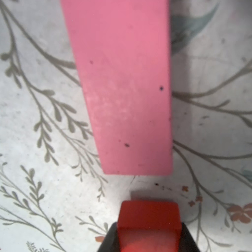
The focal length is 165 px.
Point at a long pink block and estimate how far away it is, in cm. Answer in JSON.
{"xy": [123, 83], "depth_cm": 5.0}
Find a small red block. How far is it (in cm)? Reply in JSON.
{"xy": [148, 235], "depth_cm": 7.7}
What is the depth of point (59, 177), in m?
0.092
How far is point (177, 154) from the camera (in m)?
0.076
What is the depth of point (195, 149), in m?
0.074
